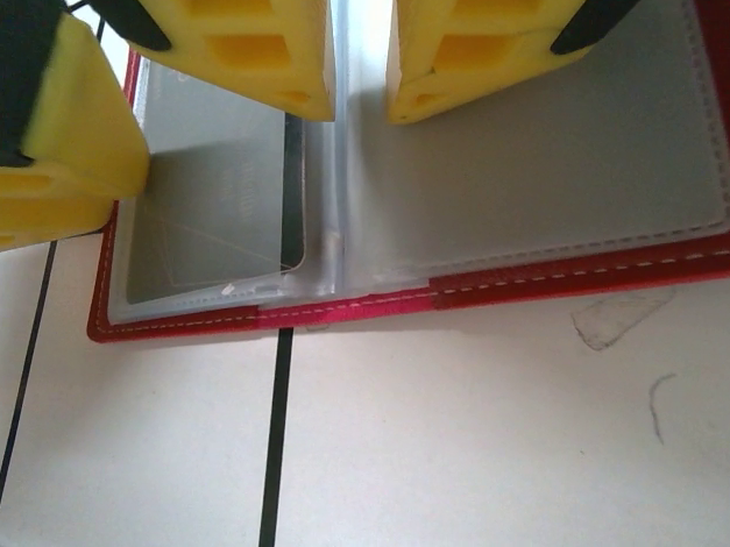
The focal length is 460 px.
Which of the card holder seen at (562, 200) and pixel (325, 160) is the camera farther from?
Pixel (325, 160) sits farther back.
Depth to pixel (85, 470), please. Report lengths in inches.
4.8 inches or so.
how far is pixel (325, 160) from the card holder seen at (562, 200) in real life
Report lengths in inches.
My estimate is 1.9 inches.
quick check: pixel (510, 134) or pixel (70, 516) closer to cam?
That's pixel (510, 134).
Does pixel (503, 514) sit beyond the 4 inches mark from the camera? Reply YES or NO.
NO
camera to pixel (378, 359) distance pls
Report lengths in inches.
Its depth is about 3.6 inches.
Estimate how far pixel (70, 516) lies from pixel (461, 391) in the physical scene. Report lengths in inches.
Roughly 4.4 inches in a straight line.
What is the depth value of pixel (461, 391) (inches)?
Around 3.2 inches.
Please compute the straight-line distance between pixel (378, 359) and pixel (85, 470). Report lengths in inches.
My estimate is 3.6 inches.
